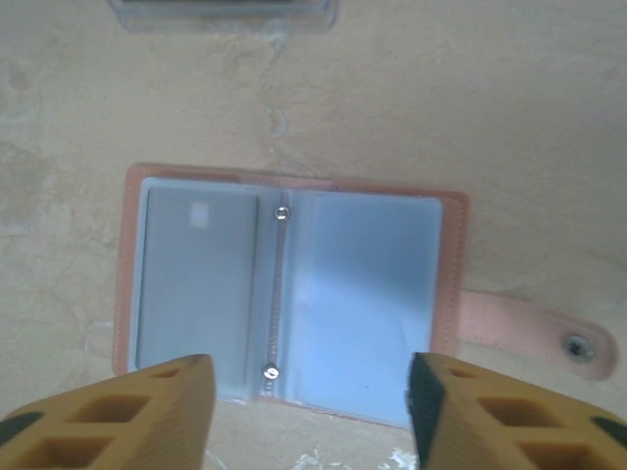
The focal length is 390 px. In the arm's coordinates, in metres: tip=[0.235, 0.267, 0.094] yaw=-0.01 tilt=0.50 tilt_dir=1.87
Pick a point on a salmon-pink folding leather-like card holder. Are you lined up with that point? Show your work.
Salmon-pink folding leather-like card holder: at (452, 284)
Spot straight below the gripper: (343, 311)
Gap right in the image ≈ 0.046 m
Gap up in the image ≈ 0.012 m
Image right, in the arm's axes = (cos(yaw), sin(yaw)) = (cos(-0.01), sin(-0.01)) = (1.000, -0.010)
Image up, in the arm's axes = (-sin(yaw), cos(yaw)) = (0.010, 1.000)
Move = gap right × image right + gap up × image up = 0.046 × (1.000, -0.010) + 0.012 × (0.010, 1.000) = (0.046, 0.012) m
Goal = tip + move = (0.235, 0.267) + (0.046, 0.012) = (0.281, 0.279) m
Distance to move = √(0.046² + 0.012²) = 0.048 m
Lined up (within 0.02 m)? 0.048 ≥ 0.02, so no
